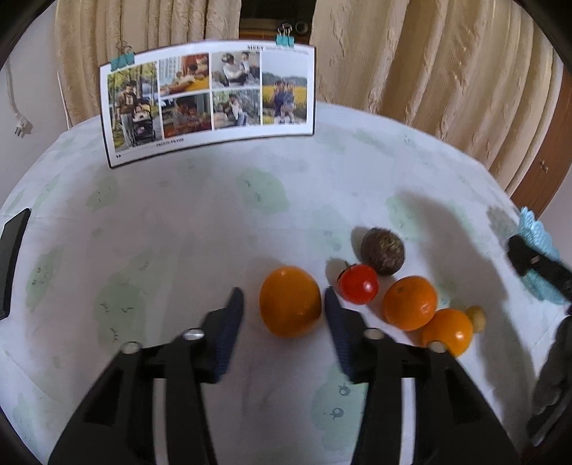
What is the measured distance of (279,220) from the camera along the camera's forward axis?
18.6 centimetres

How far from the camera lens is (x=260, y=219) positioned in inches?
7.27

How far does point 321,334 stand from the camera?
128 mm

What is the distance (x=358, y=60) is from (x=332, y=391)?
67.2 cm

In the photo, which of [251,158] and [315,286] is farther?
[251,158]

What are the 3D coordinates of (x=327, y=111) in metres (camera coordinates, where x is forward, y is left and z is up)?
(0.350, -0.079, 0.227)

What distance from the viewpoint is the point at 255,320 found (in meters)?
0.129

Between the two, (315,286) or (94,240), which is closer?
(315,286)

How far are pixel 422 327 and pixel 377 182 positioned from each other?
0.182 metres

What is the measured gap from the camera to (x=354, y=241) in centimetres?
18.1

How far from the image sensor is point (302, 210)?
19.8cm

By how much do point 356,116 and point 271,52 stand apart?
0.700ft

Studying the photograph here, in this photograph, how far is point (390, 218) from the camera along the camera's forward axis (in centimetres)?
20.8

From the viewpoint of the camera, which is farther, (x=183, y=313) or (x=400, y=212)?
(x=400, y=212)

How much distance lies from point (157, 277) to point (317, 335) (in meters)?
0.117

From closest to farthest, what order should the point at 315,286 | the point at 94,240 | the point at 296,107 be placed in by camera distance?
the point at 315,286
the point at 94,240
the point at 296,107

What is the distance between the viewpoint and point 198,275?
0.471 ft

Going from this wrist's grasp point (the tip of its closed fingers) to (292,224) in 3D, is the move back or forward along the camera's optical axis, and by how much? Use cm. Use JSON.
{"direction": "forward", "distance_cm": 5.5}

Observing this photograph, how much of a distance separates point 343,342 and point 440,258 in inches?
6.78

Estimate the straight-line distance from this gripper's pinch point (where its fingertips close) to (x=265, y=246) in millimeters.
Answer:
48

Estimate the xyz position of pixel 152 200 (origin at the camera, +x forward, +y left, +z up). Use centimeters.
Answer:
(18.3, 12.7, 3.4)

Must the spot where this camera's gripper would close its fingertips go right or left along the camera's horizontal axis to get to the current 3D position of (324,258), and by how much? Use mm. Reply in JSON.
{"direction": "right", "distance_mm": 31}

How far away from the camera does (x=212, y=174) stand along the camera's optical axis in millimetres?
217

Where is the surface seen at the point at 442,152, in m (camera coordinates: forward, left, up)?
(0.384, -0.367, 0.195)

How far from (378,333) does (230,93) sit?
11.28 inches

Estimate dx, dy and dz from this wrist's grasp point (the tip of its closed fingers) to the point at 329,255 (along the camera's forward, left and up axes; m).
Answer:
(0.038, -0.036, 0.020)

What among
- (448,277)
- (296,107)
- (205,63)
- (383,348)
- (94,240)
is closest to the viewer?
(383,348)
